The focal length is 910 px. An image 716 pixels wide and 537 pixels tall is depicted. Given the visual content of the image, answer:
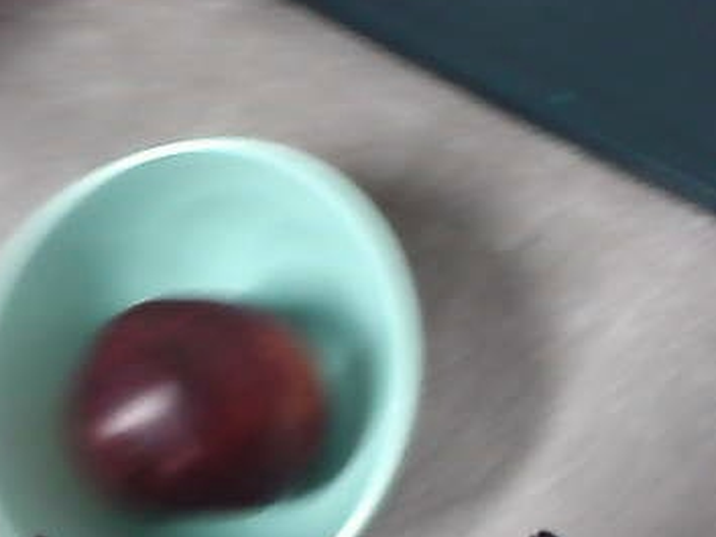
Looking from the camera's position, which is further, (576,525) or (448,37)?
(448,37)

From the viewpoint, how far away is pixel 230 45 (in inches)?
12.15

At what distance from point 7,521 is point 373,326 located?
107mm

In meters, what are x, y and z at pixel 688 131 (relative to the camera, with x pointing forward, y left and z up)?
(0.252, -0.086, 0.035)

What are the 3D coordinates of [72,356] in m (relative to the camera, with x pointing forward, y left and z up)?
(0.256, 0.082, -0.025)

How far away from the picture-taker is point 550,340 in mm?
248

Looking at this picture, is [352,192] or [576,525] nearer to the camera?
[576,525]

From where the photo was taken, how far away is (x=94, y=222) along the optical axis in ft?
0.803

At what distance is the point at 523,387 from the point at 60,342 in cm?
12.9

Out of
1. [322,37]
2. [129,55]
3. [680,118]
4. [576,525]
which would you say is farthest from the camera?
[129,55]

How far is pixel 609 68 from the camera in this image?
0.868 ft

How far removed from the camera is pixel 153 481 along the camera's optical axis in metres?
0.208

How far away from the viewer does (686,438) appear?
0.231m

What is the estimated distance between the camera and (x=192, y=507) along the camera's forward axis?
8.42 inches

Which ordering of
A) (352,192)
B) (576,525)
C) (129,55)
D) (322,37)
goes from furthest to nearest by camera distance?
(129,55), (322,37), (352,192), (576,525)

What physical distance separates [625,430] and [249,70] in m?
0.162

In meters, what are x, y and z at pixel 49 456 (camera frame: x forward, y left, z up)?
(0.246, 0.085, -0.052)

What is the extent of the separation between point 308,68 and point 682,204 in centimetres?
12.0

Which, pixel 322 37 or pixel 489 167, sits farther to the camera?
pixel 322 37

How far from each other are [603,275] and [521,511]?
0.217ft

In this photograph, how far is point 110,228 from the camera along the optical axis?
0.248m

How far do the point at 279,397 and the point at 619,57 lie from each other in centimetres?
13.4

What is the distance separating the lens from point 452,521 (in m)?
0.239
